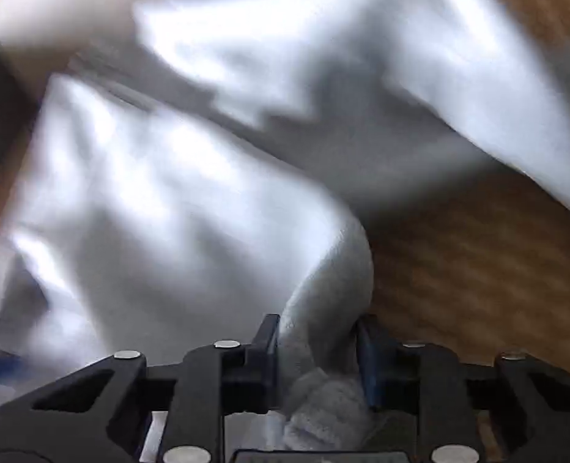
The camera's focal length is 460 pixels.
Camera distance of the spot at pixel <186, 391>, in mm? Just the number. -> 78
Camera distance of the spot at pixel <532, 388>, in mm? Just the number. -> 70
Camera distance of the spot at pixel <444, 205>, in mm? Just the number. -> 191
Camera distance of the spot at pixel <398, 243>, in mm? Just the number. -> 196
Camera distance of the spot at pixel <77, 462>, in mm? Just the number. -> 55
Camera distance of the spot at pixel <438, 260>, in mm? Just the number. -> 180
